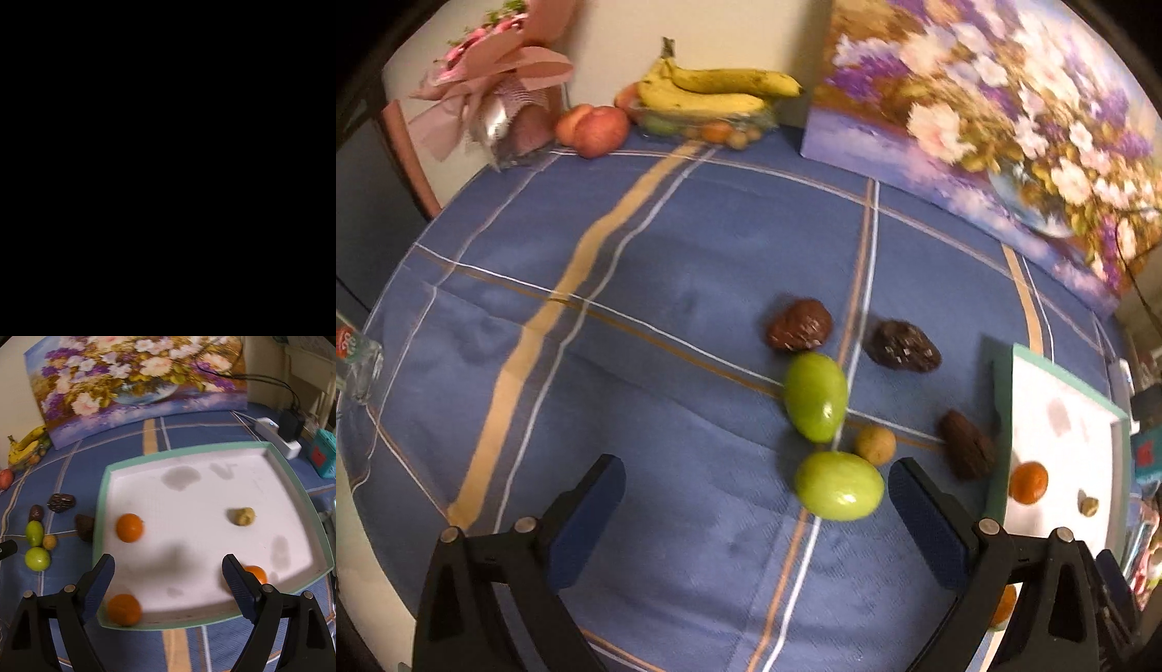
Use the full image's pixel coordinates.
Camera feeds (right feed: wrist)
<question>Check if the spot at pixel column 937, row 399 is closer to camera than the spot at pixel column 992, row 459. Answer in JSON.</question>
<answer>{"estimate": false}</answer>
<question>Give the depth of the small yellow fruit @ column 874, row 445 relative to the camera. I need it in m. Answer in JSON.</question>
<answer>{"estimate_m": 0.172}</answer>
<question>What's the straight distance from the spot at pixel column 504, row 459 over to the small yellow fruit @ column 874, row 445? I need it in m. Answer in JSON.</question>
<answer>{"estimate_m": 0.244}</answer>
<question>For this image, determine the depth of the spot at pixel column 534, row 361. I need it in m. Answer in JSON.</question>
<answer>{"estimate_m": 0.193}</answer>
